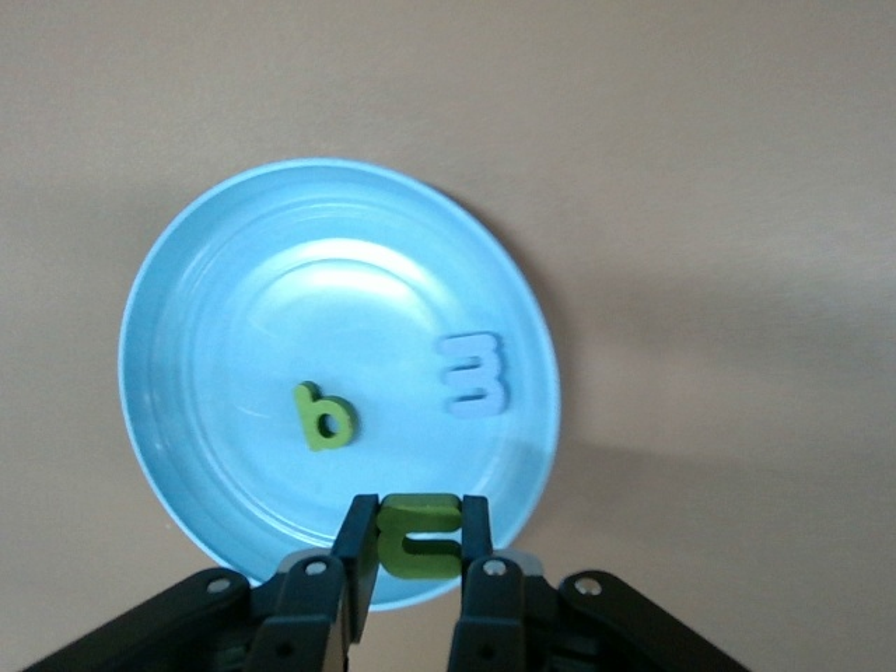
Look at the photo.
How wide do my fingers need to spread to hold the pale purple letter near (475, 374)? Around 27 millimetres
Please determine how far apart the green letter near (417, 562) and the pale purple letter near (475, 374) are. Around 100 millimetres
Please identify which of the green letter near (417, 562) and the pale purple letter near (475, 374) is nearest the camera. The green letter
